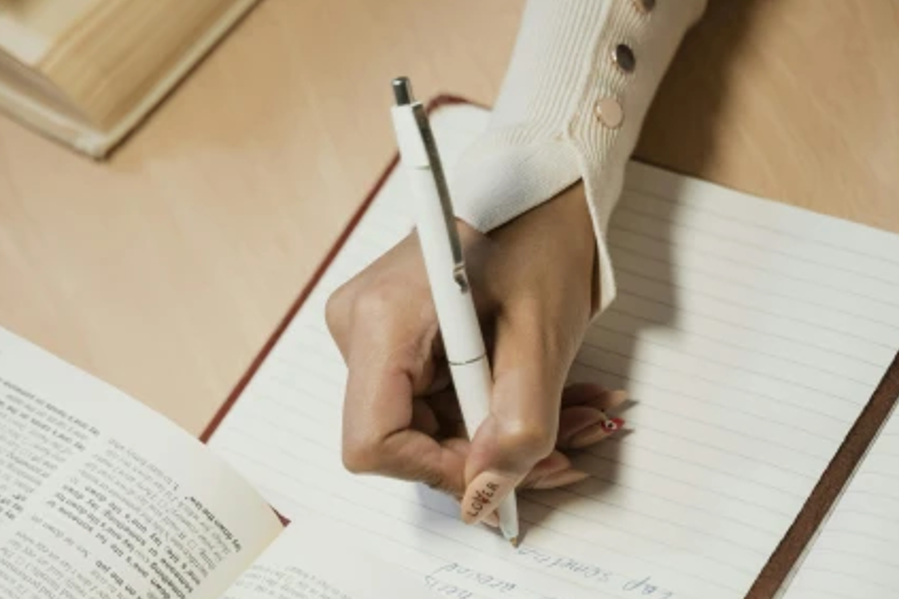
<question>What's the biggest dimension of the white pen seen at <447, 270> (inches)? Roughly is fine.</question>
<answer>Roughly 5 in.</answer>
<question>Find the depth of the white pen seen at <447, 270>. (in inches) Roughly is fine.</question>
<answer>Roughly 23 in.</answer>
